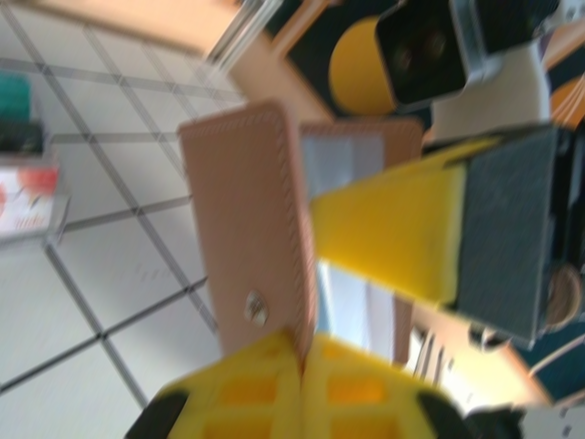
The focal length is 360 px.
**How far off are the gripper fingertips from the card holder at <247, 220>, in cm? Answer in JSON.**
{"estimate_cm": 3.7}

